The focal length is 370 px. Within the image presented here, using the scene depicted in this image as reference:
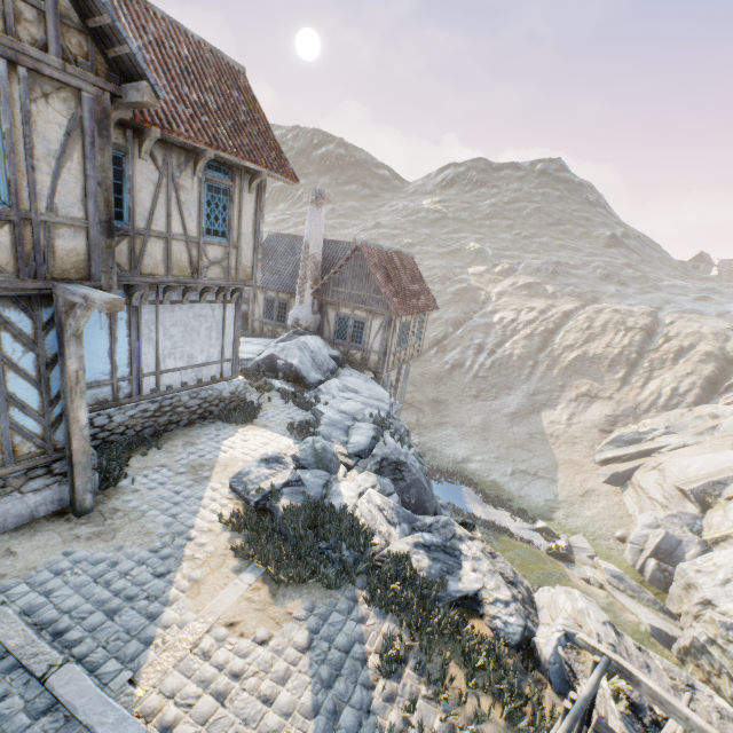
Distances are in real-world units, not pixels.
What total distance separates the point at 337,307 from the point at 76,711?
16.0m

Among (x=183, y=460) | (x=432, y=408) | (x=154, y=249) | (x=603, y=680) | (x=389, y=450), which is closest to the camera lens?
(x=603, y=680)

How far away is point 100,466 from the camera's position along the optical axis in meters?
7.89

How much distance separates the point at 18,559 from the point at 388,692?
19.0 feet

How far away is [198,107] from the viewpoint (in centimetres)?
833

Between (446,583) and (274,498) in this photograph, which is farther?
(274,498)

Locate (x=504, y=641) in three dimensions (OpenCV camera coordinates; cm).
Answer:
(202, 404, 537)

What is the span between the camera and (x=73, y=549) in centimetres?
592

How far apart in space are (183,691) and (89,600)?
2016mm

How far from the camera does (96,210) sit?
585cm

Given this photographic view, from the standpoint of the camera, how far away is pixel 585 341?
43.4m

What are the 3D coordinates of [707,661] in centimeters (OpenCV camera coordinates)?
(1307, 1132, 1406)

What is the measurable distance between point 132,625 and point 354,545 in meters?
3.39

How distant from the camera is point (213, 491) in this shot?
306 inches

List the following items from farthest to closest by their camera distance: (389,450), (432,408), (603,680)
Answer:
1. (432,408)
2. (389,450)
3. (603,680)

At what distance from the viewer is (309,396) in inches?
527

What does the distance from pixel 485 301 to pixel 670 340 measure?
22.6 m

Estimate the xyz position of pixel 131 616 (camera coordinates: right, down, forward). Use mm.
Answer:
(-3223, 3427, 5020)

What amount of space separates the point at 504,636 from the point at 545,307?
54.3 m

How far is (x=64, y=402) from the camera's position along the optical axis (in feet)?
19.8

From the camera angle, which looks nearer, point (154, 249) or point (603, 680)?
point (603, 680)

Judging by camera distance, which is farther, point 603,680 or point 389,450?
point 389,450

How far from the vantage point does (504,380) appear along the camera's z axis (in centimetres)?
4012
